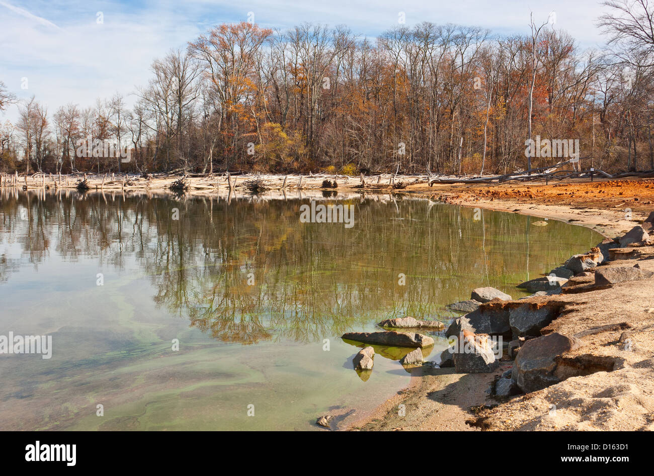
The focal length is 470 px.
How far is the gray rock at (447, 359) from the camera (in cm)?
583.4
